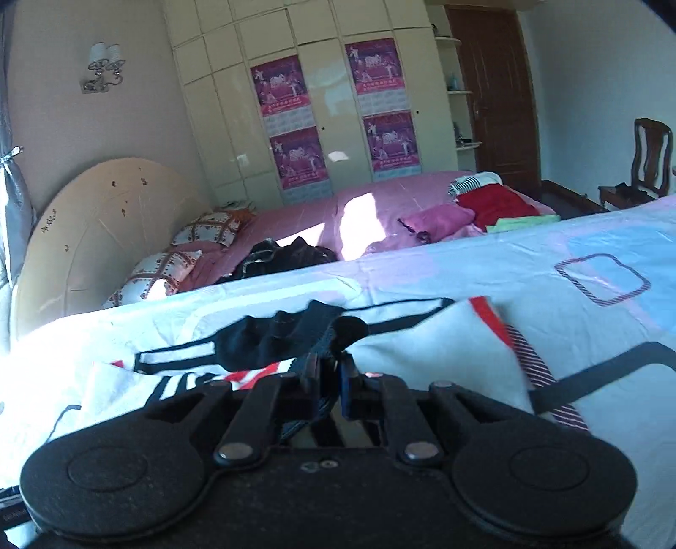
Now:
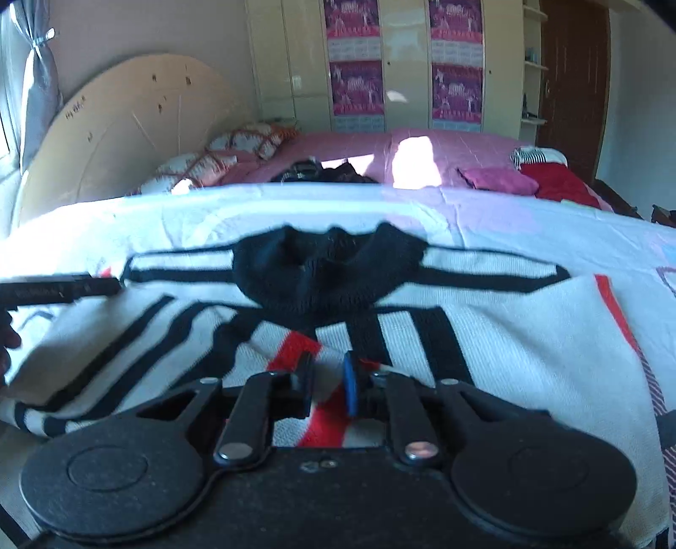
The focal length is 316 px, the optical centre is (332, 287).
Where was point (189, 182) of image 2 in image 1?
[163, 281]
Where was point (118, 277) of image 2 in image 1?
[132, 368]
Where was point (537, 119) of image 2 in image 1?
[472, 143]
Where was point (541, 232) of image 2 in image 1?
[439, 273]
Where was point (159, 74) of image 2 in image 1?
[117, 180]
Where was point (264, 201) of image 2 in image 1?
[228, 298]
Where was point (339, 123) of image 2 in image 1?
[289, 195]
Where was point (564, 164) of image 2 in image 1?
[498, 182]
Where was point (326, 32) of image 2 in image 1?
[261, 109]
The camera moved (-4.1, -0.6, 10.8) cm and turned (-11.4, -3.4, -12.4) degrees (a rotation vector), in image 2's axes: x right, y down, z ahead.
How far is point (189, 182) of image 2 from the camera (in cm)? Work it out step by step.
In image 1: (163, 281)
Lens distortion: too large to triangulate
Depth by eye ≈ 97.1 cm
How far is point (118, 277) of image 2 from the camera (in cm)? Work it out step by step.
In image 1: (132, 368)
Lens distortion: too large to triangulate
Depth by eye ≈ 24.5 cm
